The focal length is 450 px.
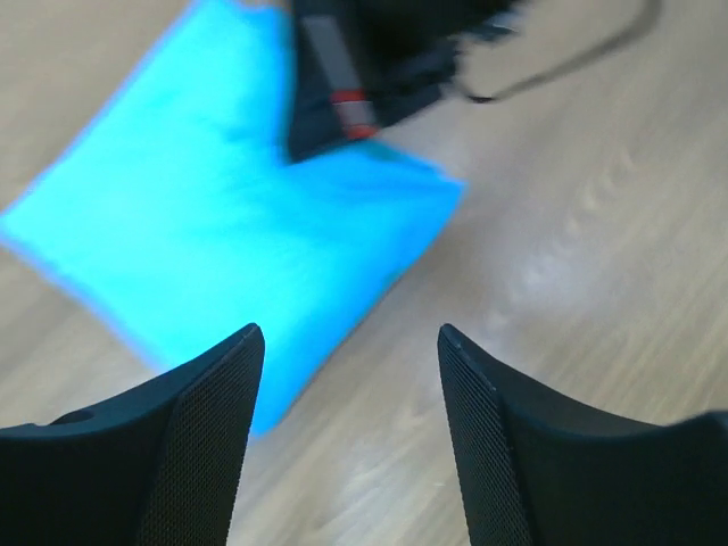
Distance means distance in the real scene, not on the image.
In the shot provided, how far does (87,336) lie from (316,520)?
0.182 metres

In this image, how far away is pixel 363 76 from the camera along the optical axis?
0.174 metres

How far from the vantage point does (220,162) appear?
0.262m

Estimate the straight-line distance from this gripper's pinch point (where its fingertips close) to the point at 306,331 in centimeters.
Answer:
10.6

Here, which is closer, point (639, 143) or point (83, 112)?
point (83, 112)

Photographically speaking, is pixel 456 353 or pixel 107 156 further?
pixel 107 156

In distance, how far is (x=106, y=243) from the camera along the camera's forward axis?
0.842 ft

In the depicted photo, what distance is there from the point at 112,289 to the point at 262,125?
129 mm

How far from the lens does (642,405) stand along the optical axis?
0.300 metres

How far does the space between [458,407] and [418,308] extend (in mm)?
173

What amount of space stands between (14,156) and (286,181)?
0.595 ft

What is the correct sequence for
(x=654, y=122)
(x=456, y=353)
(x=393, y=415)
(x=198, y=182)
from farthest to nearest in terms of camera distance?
(x=654, y=122), (x=393, y=415), (x=198, y=182), (x=456, y=353)

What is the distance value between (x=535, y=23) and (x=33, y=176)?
0.364 metres

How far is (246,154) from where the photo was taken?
0.858ft

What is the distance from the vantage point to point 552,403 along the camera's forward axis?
8.2 centimetres

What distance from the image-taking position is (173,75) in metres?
0.265

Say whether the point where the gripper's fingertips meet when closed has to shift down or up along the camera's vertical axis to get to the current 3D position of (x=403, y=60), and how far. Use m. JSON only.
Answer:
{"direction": "up", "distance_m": 0.107}

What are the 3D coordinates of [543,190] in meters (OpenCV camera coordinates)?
(0.124, -0.062, 0.312)

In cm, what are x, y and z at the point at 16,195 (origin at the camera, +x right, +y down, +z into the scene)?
(-22.2, -5.3, 27.9)

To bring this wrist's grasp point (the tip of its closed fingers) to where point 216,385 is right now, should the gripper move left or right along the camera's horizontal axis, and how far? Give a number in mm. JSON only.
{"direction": "left", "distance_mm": 30}

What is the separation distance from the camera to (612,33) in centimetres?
33.3

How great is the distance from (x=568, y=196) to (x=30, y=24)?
382mm

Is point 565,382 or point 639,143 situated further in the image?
point 639,143

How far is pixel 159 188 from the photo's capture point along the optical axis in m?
0.260

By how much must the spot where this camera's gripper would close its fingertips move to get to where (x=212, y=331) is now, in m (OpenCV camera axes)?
(-0.081, 0.011, 0.102)

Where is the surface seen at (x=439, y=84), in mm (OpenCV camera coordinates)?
(33, -88, 201)

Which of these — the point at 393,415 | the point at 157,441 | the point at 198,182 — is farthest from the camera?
the point at 393,415
